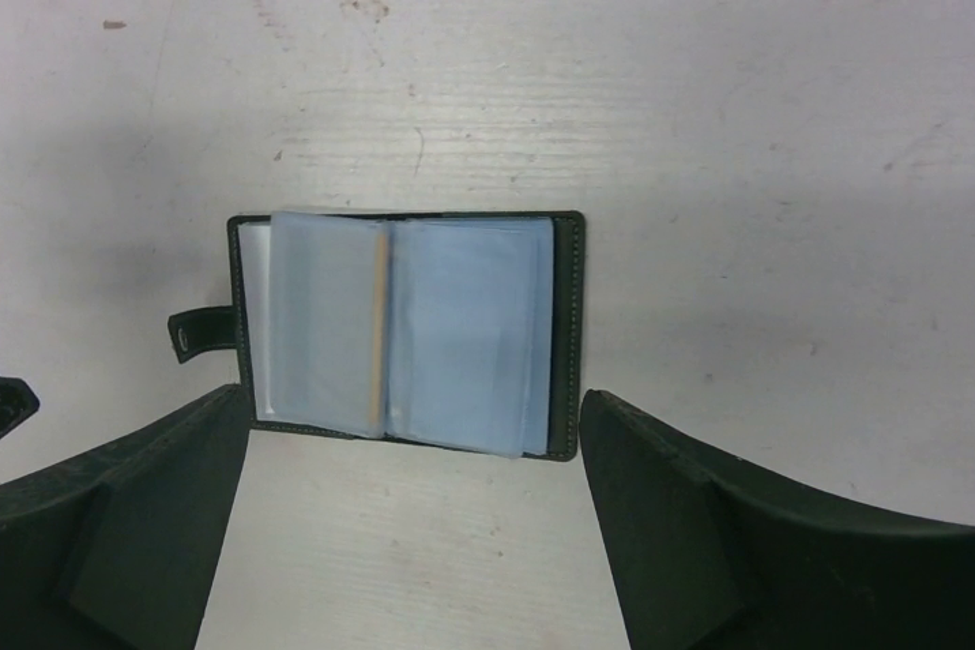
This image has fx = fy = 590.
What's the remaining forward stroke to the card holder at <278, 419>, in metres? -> About 0.067 metres.
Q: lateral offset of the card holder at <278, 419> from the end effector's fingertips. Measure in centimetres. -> Left by 6.7 centimetres.
